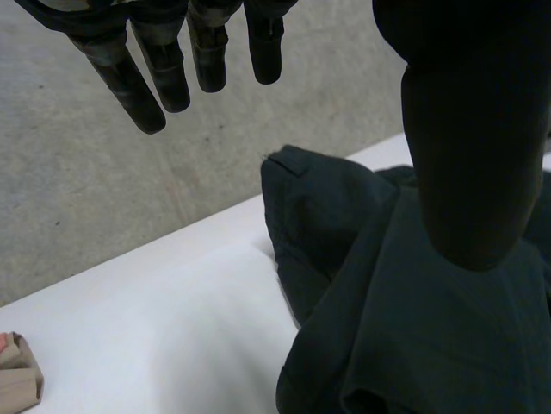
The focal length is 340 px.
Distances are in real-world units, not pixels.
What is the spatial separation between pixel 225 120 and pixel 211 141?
0.05 meters

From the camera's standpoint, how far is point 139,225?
66.3cm

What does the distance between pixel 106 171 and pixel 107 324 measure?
0.31 metres

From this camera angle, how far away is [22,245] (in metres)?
0.58

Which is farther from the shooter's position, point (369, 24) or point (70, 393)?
point (369, 24)

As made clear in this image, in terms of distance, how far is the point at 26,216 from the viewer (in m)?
0.58

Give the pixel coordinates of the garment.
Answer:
(388, 293)

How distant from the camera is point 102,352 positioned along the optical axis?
1.207 feet

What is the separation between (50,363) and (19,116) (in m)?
0.40

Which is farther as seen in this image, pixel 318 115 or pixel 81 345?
pixel 318 115

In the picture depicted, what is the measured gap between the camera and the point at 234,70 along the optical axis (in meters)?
0.69

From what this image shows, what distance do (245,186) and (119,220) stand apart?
266 millimetres

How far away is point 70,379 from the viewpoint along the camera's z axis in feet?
1.11

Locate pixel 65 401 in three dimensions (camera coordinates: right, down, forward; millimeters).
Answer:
(-197, 178, 312)

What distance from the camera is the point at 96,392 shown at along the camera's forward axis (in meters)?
0.31

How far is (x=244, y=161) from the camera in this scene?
0.74 m

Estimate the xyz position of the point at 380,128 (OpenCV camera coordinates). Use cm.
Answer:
(27.7, -21.9, 90.2)

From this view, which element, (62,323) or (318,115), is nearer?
(62,323)
